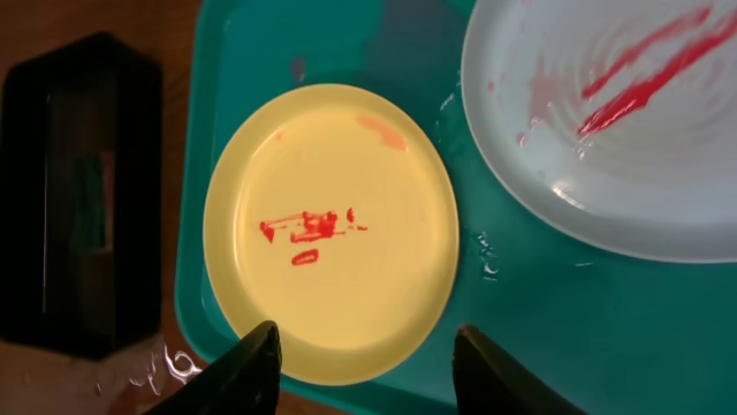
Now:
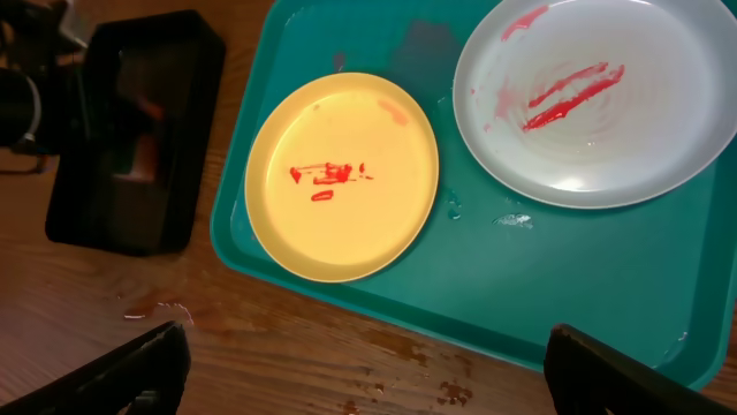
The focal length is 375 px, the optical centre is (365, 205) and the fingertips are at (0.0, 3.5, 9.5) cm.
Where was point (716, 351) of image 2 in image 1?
out of view
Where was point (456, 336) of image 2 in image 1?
out of view
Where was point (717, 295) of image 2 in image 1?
out of view
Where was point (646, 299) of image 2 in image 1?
out of view
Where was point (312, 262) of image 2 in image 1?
[307, 348]
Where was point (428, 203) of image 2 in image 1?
[451, 258]
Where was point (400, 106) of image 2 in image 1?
[388, 122]
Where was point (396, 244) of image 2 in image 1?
[416, 321]
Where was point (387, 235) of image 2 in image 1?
[397, 306]
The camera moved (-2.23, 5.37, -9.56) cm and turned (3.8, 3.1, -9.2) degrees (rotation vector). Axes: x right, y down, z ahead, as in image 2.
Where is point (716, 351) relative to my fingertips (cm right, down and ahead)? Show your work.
In image 1: out of view, so can't triangulate
Depth: about 21.8 cm
Right of the camera: about 20.6 cm
Down from the camera: about 8.5 cm
Offset = (right, down, depth) - fingertips = (20.6, 8.5, 21.8) - (0.0, 3.5, 9.5) = (20.6, 5.0, 12.3) cm
Between the fingers? no
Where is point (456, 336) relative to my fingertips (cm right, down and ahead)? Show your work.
In image 1: out of view, so can't triangulate
Depth: about 28.1 cm
Right of the camera = (x - centre x) * depth / focal length = (456 - 365) * 28.1 / 375 = 6.8 cm
Down from the camera = (y - centre y) * depth / focal length = (336 - 205) * 28.1 / 375 = 9.8 cm
Offset = (right, down, depth) - fingertips = (6.8, 9.8, 28.1) - (0.0, 3.5, 9.5) = (6.8, 6.3, 18.6) cm
Between the fingers? no
